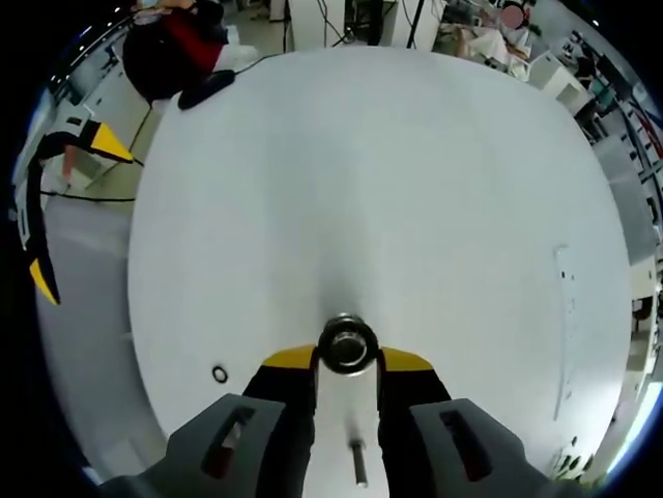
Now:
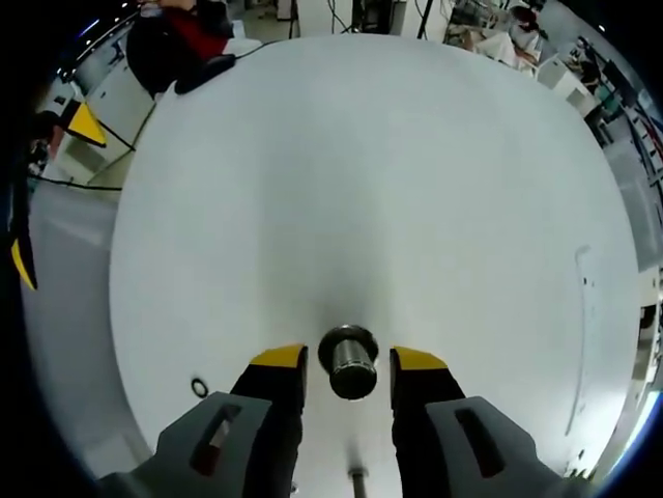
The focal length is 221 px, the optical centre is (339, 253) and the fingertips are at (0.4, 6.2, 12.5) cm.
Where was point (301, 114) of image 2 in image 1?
[298, 130]
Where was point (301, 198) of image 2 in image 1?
[301, 209]
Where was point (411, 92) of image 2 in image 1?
[398, 102]
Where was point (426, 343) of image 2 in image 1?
[411, 343]
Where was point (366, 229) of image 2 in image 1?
[357, 237]
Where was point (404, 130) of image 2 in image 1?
[390, 141]
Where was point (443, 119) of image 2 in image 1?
[427, 129]
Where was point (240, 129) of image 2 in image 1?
[244, 145]
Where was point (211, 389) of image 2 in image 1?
[231, 375]
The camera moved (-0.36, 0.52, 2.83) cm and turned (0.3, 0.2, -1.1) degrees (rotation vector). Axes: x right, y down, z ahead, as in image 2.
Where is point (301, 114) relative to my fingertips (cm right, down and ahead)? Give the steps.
Match in image 1: (298, 130)
Lens distortion: too large to triangulate
Depth ~ 18.3 cm
Right of the camera ~ -3.6 cm
Down from the camera ~ -13.6 cm
From the fingertips = (right, down, depth) - fingertips = (-3.6, -13.6, 18.3) - (0.4, 6.2, 12.5) = (-4.0, -19.8, 5.8) cm
Would closing now pinch that exact spot? no
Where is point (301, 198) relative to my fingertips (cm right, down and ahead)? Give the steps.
Match in image 1: (301, 209)
Lens distortion: too large to triangulate
Depth ~ 16.2 cm
Right of the camera ~ -2.8 cm
Down from the camera ~ -4.2 cm
From the fingertips = (right, down, depth) - fingertips = (-2.8, -4.2, 16.2) - (0.4, 6.2, 12.5) = (-3.2, -10.4, 3.7) cm
Would closing now pinch that exact spot? no
